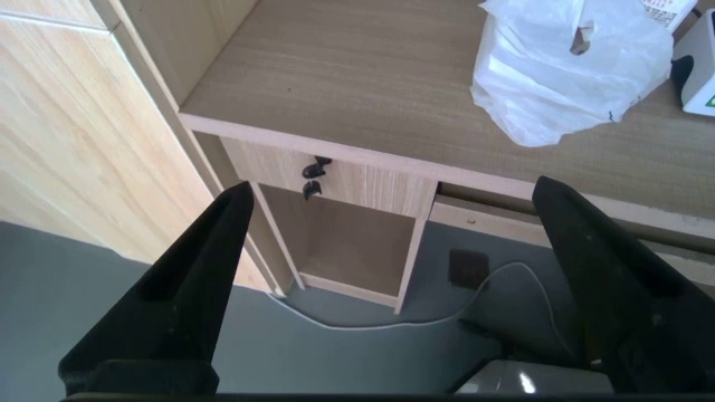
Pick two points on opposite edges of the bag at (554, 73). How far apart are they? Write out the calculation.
Actual span ≈ 18.8 cm
Edges: (474, 73), (668, 73)
Span in the image = 668 - 474 = 194 px
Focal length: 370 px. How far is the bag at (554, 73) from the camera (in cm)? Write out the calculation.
Depth = focal length * actual span / span in the image = 370 * 18.8 / 194 = 35.9 cm
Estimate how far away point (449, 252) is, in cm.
108.4
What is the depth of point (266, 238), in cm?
76.4
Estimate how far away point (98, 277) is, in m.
1.046
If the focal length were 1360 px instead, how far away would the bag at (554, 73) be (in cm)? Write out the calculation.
Depth = focal length * actual span / span in the image = 1360 * 18.8 / 194 = 131.8 cm
